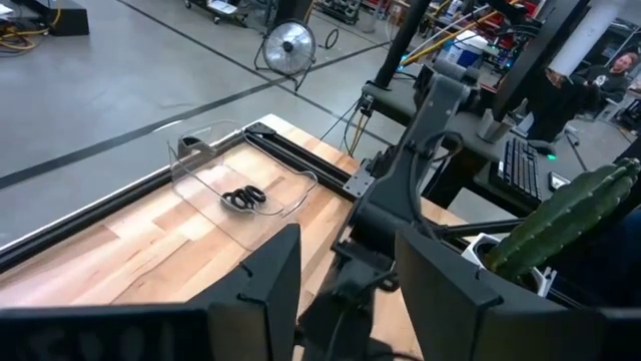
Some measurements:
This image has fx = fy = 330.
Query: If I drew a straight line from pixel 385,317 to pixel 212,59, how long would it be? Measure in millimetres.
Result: Close to 3262 millimetres.
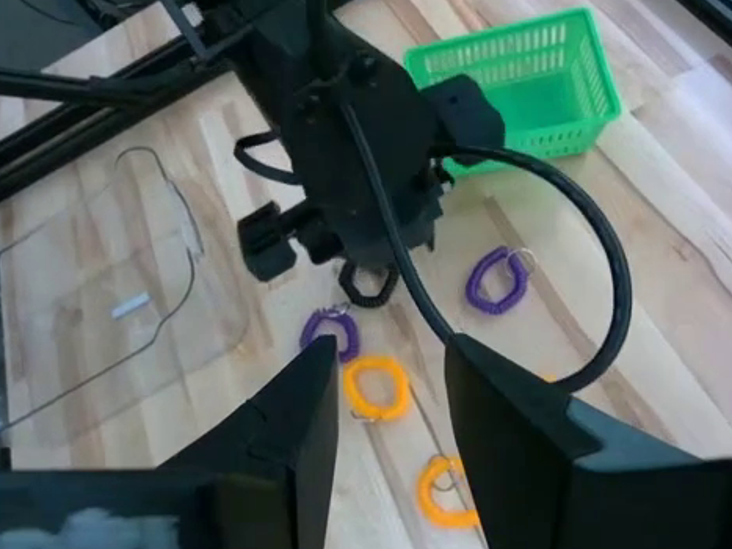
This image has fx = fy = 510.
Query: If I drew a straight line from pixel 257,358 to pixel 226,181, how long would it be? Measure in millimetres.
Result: Close to 194 millimetres.
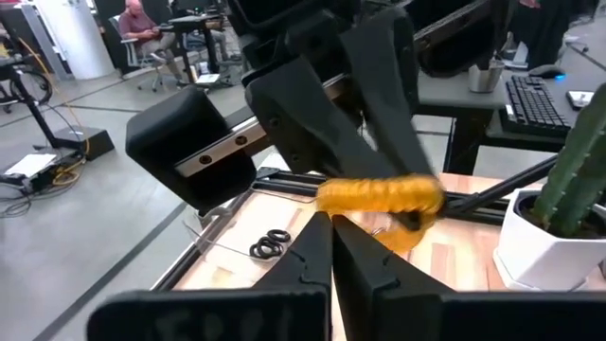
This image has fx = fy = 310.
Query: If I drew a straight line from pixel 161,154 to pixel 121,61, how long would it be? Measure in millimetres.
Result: Close to 5949 millimetres.
